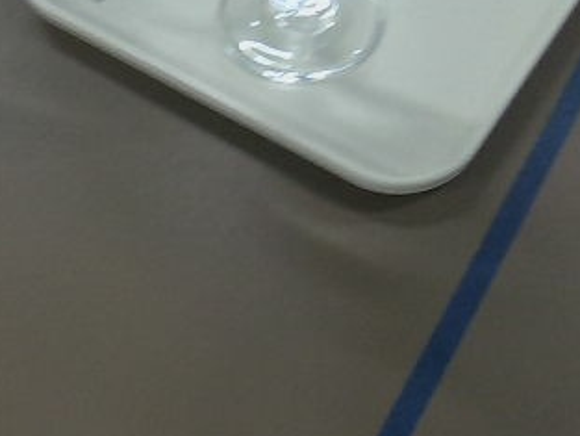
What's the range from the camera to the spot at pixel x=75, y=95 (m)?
Approx. 0.365 m
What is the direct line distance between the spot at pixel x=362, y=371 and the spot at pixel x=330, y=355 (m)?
Approx. 0.013 m
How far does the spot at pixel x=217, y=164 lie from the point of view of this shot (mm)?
Approx. 347 mm
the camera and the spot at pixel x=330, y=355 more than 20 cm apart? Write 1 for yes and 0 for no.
1
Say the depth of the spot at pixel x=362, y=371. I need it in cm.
Approx. 30.3 cm
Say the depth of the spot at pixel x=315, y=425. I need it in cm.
Approx. 29.4 cm
